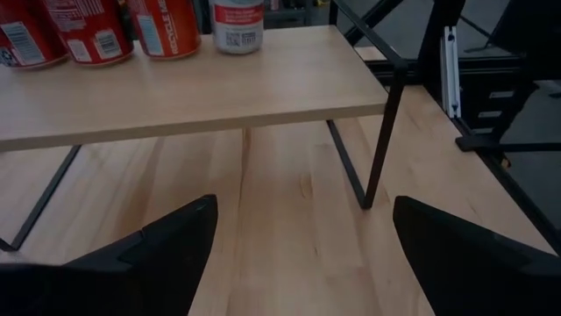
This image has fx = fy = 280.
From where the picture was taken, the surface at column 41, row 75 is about 29.6 cm away.
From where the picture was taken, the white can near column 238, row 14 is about 28.7 cm away.
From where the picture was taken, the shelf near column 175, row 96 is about 25.8 cm away.
